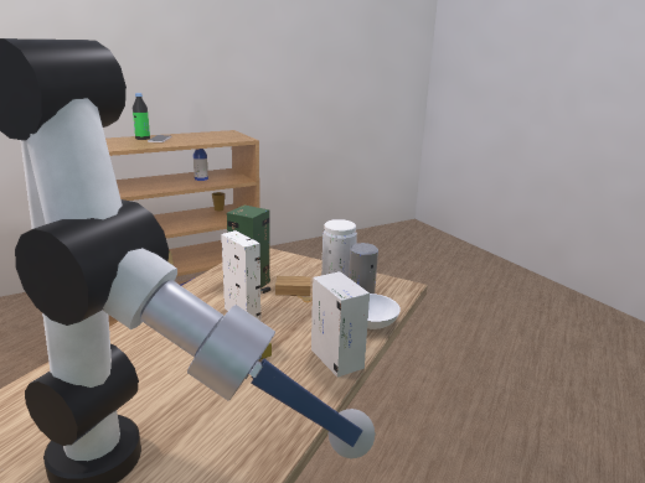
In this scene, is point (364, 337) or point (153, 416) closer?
point (153, 416)

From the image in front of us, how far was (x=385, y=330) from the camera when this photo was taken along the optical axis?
1.09 meters

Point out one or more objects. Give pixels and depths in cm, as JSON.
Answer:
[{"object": "block", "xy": [293, 285], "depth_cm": 120.8}, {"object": "box", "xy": [241, 273], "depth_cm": 105.5}, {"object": "can", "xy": [364, 265], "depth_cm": 117.3}, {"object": "ball", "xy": [362, 439], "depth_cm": 48.2}]

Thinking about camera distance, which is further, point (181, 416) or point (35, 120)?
point (181, 416)

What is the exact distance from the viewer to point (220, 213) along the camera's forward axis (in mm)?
2554

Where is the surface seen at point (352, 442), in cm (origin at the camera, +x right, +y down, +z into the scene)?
(2.8, 18.6, 47.0)

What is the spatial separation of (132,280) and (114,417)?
1.085ft

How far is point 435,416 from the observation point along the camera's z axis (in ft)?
6.87

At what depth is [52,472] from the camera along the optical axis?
0.67 metres

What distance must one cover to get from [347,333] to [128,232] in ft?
1.66

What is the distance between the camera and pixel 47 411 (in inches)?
25.43

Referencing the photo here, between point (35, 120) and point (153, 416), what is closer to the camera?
point (35, 120)

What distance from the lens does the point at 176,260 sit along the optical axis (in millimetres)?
2477

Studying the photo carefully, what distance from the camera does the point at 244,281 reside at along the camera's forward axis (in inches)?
41.40

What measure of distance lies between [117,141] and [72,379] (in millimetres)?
1780

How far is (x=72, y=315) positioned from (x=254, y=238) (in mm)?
718

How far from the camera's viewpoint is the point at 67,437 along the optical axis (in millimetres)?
645

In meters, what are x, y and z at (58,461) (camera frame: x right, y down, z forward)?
(-0.352, 0.295, 0.685)
